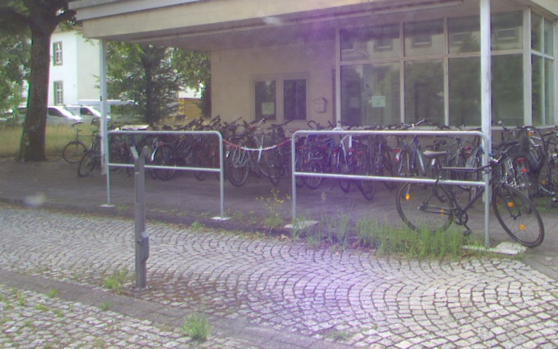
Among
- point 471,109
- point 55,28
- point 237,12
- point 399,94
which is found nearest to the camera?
point 237,12

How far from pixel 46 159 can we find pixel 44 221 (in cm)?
925

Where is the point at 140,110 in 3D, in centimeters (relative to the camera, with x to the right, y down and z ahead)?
(-1010, -456, 4322)

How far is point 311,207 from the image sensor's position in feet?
28.1

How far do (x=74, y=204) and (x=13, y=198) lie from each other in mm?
1807

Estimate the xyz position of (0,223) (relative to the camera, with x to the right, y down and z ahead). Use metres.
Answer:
(-4.15, 0.68, 9.19)

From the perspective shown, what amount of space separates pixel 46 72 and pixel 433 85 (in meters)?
11.2

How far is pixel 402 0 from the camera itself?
867 centimetres

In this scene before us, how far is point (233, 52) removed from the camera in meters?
16.0

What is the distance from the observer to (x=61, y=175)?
550 inches

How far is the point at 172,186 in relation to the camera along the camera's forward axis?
37.7ft

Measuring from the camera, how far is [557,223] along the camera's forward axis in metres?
6.84

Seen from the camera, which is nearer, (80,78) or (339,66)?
(339,66)

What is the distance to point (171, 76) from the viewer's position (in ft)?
146

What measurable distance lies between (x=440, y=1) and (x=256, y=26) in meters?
3.73

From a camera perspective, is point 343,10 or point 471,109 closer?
point 343,10

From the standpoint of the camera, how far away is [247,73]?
1580 cm

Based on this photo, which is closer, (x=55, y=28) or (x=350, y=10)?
(x=350, y=10)

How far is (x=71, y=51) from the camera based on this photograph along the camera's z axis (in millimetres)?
57156

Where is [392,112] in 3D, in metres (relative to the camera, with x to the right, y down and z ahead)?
(2.63, -1.38, 13.24)

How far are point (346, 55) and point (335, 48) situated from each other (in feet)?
8.23

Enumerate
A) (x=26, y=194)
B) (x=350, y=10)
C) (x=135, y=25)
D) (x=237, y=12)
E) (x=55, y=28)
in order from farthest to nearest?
1. (x=55, y=28)
2. (x=135, y=25)
3. (x=26, y=194)
4. (x=237, y=12)
5. (x=350, y=10)

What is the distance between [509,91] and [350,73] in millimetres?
4729
